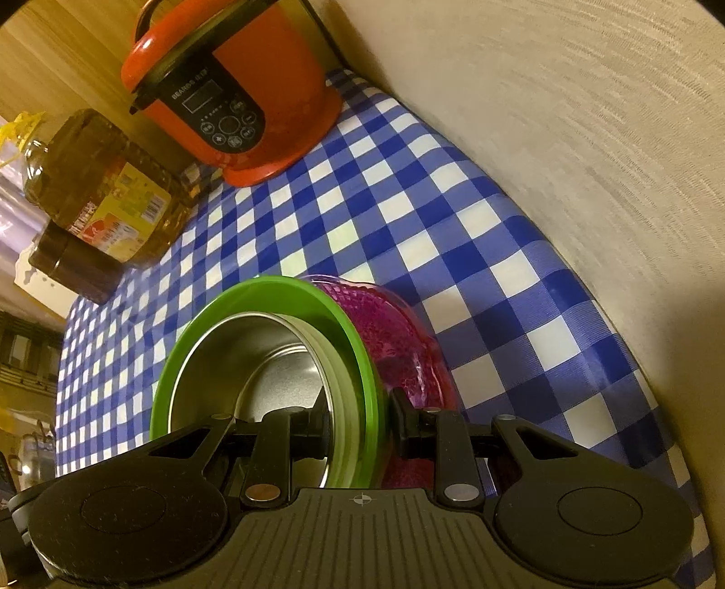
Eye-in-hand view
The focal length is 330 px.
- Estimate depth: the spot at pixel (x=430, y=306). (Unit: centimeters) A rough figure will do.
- 24 cm
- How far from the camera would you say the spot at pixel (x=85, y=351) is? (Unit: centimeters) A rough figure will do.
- 50 cm
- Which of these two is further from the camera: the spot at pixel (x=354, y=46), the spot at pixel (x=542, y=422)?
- the spot at pixel (x=354, y=46)
